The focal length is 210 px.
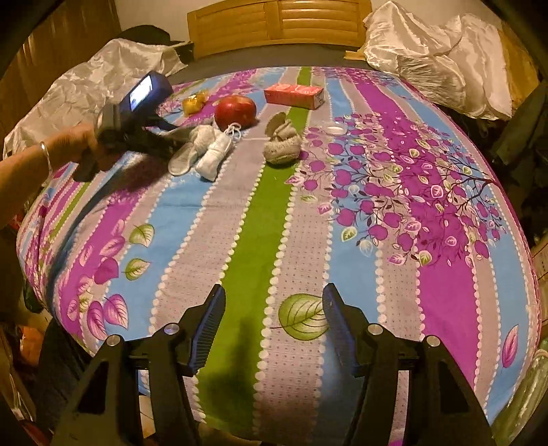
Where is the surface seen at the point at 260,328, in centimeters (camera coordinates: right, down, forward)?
(-1.0, 7.4, 15.4)

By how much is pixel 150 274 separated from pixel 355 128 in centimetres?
37.1

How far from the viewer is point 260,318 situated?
159mm

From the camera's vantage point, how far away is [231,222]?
22.5cm

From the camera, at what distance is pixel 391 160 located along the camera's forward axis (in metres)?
0.253

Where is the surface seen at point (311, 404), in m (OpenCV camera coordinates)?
(0.027, 0.124, 0.114)

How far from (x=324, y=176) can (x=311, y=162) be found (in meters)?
0.032

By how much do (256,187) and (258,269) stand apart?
110 mm

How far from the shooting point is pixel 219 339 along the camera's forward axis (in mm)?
151

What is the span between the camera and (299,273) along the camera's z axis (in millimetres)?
179

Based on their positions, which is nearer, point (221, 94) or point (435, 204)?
point (435, 204)

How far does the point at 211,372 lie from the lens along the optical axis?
0.441 feet

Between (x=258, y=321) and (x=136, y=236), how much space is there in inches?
7.48

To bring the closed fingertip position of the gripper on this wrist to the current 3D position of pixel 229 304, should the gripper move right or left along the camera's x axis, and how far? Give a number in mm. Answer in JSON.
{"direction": "left", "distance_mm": 39}

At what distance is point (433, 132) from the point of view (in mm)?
292

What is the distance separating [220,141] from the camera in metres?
0.281

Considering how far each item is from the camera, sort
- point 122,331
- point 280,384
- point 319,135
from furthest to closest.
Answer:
point 319,135 → point 122,331 → point 280,384

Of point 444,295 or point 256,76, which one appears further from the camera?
point 256,76

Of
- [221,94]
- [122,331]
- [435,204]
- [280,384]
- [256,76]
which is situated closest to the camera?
[280,384]

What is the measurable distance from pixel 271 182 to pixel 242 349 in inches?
7.41

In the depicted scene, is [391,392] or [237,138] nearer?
[391,392]

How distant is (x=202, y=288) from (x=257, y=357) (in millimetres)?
79

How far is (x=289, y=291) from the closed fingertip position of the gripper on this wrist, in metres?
0.044

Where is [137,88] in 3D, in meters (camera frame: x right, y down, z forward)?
(-0.183, -0.195, 0.186)

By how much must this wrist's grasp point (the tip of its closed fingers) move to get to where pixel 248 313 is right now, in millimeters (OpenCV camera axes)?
(-22, 28, 33)

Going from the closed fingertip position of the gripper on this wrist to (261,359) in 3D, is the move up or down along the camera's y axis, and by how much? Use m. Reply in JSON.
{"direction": "down", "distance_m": 0.058}

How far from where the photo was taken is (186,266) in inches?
7.71
